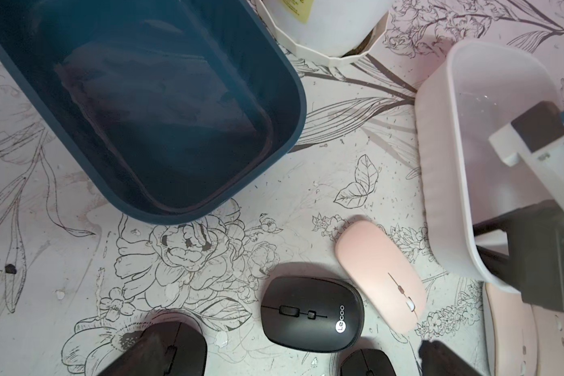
In the left-right direction, the white plastic tub located at (438, 165) is displaced from the claw by 6 in to the right.
Along the gripper's pointing direction, the white plastic tub located at (438, 165) lies ahead of the fingertips by 8 in.
